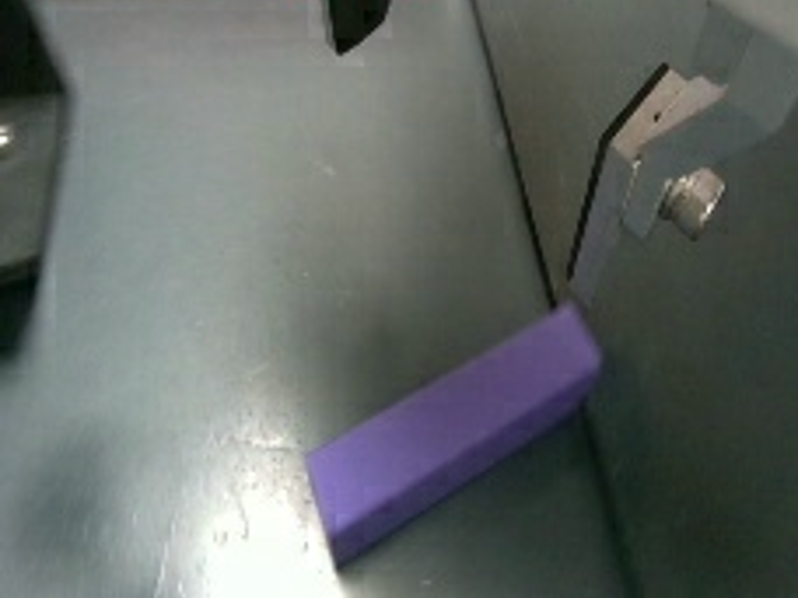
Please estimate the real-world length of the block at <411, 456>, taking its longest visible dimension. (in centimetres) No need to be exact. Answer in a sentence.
The longest side of the block at <411, 456> is approximately 10 cm.
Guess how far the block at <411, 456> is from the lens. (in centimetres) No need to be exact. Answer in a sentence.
By my estimate, the block at <411, 456> is 17 cm from the camera.
